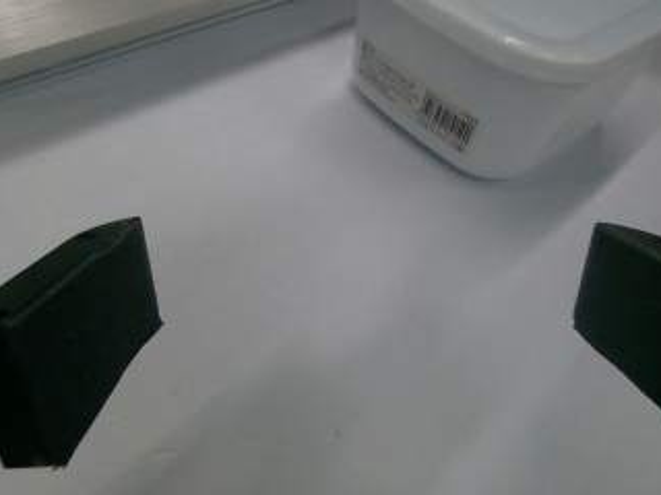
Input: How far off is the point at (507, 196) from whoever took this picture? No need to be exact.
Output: 19 cm.
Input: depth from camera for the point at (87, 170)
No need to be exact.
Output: 18 cm or so.
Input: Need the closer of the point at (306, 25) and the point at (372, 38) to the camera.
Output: Should be the point at (372, 38).
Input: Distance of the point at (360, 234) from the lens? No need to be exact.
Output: About 17 cm from the camera.
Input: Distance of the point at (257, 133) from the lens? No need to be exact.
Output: Looks like 20 cm.
